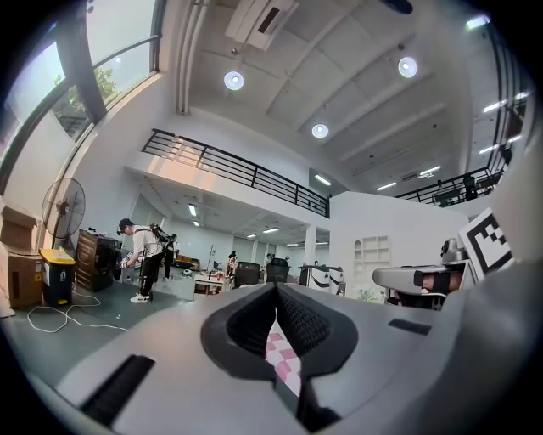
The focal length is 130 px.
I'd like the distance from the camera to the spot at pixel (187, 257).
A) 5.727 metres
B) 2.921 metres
A)

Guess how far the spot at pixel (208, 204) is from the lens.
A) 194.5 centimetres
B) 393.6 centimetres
B)

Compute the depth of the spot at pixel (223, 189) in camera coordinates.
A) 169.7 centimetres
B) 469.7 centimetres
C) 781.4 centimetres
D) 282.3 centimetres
D)

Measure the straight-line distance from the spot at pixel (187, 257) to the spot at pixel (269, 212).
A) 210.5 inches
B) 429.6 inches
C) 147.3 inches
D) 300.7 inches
A)

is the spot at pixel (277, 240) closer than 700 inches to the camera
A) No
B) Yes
B)

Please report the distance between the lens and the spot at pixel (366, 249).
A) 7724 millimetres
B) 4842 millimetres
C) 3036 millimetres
C)

